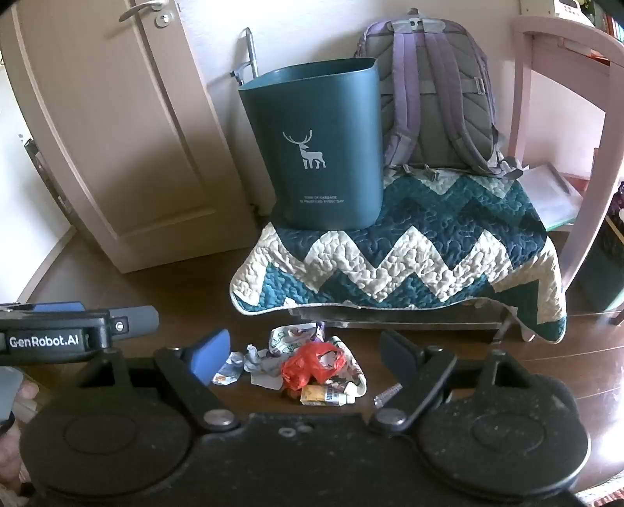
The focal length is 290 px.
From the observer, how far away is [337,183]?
0.460 meters

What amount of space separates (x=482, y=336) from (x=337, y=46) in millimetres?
935

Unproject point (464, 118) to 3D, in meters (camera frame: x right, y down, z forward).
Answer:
(0.352, -0.336, 0.520)

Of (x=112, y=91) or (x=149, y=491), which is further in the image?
(x=112, y=91)

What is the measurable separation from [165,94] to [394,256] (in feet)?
2.691

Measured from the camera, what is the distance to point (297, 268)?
0.588 m

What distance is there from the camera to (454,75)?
0.494 m

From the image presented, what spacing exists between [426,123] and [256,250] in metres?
0.493

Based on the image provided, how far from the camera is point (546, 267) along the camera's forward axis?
1.396 feet

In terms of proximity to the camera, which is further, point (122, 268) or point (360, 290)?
point (122, 268)

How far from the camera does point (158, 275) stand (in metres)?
1.204

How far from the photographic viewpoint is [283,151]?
434 mm

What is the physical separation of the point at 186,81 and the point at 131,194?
49.9 centimetres

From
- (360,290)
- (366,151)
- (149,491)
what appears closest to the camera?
(149,491)

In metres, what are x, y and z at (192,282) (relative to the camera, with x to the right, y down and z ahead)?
(-0.481, 0.062, 1.132)

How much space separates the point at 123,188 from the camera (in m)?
0.923

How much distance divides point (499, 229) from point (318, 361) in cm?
50.6

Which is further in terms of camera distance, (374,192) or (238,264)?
(238,264)

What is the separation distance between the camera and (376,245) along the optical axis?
51.0 centimetres

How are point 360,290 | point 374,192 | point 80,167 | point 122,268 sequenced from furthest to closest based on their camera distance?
1. point 122,268
2. point 80,167
3. point 360,290
4. point 374,192

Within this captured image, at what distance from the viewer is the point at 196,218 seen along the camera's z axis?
106.0cm

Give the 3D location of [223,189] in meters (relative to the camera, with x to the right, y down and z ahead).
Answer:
(-0.305, -0.281, 0.979)

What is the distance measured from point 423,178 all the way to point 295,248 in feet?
1.145
